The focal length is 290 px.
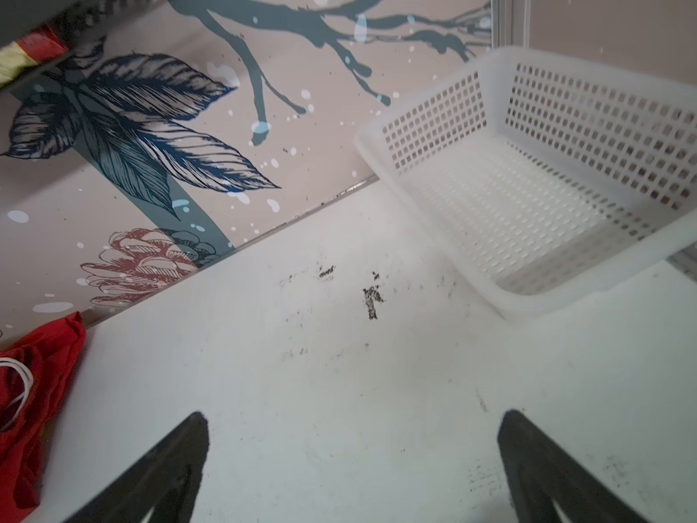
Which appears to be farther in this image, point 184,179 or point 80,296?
point 80,296

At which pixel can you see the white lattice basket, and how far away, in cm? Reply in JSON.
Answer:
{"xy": [617, 122], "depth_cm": 30.9}

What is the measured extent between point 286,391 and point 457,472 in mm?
195

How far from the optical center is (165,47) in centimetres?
39.0

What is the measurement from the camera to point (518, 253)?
33.9 cm

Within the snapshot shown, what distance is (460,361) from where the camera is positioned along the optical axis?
0.296 meters

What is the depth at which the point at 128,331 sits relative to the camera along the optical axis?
535mm

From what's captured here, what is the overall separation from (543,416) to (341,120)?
46.3 centimetres

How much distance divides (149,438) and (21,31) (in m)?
0.409

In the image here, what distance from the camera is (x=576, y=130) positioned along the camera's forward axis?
0.354m

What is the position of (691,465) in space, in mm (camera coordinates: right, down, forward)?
(239, 133, 200)

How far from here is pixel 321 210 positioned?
0.532m

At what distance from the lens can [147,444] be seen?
0.380 m

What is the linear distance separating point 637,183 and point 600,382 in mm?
218

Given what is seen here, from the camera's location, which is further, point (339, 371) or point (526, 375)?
point (339, 371)

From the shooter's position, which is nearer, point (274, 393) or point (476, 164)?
point (274, 393)

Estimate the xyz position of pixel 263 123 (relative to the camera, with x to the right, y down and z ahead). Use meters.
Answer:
(-0.137, -0.208, 0.475)

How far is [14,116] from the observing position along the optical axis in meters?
0.401
